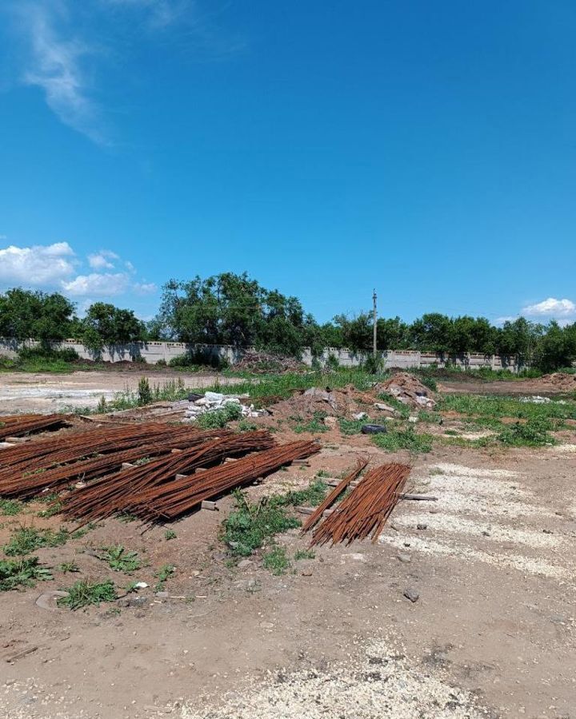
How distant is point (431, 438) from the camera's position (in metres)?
11.3

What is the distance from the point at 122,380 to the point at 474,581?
24.5 m

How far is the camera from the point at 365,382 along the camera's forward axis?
20969mm

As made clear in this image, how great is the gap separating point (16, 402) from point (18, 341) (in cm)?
2109

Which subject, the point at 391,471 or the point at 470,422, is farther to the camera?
the point at 470,422

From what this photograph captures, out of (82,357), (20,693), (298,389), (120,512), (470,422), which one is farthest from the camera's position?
(82,357)

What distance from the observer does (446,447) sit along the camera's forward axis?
10.7 metres

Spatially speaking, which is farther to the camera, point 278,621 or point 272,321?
point 272,321

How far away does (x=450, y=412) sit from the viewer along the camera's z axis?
1603 cm

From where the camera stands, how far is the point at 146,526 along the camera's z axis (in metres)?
5.70

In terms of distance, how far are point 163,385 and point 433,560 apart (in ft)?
66.3

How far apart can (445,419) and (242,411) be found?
5.99m

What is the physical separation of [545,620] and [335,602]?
1685 millimetres

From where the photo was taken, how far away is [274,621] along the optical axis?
3.82 metres

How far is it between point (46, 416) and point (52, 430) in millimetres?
542

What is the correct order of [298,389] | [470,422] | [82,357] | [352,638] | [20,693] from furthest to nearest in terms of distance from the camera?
[82,357]
[298,389]
[470,422]
[352,638]
[20,693]

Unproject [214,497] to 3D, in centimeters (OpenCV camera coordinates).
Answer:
(-101, 189, 676)

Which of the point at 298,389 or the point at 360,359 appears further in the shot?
the point at 360,359

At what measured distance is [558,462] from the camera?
965 centimetres

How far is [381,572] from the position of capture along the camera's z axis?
4.75m

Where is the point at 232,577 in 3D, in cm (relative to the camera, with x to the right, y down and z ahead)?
(-51, 202, 455)

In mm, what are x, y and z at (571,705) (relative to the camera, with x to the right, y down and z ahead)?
(1726, 2111, 3002)

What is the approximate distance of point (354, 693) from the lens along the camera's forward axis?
303 cm
